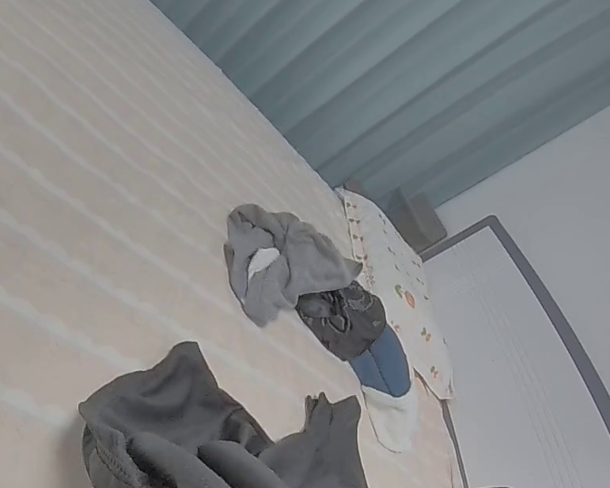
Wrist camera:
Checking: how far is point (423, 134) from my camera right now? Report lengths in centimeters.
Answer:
177.8 cm
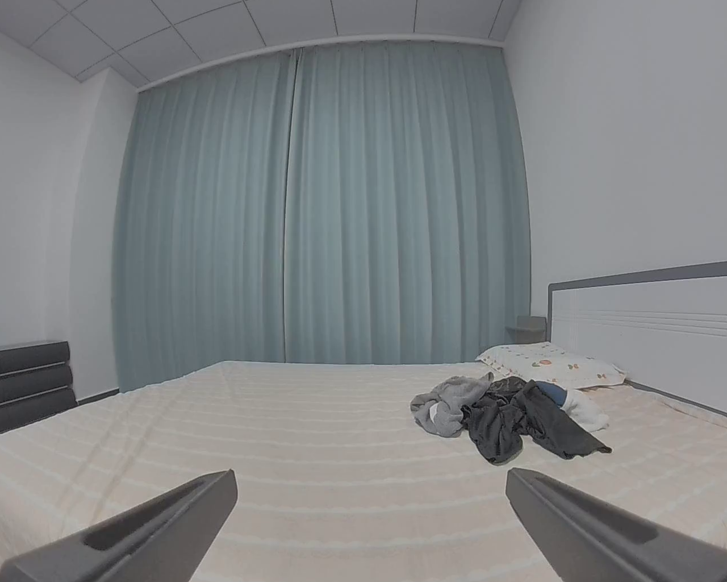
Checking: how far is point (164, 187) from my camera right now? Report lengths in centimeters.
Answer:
212.5 cm
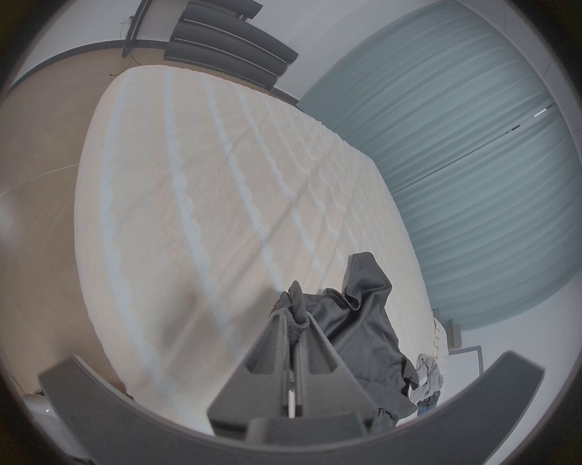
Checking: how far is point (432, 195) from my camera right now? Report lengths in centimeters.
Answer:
107.5 cm
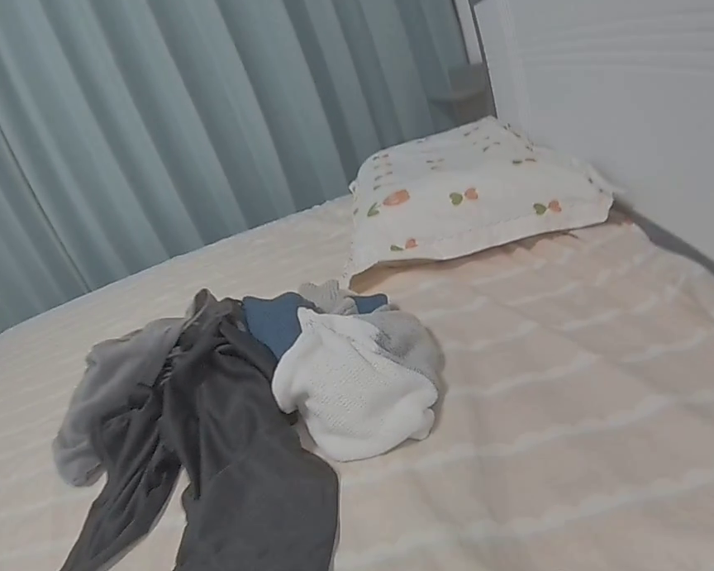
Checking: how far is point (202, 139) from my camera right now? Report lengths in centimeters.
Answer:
149.0 cm
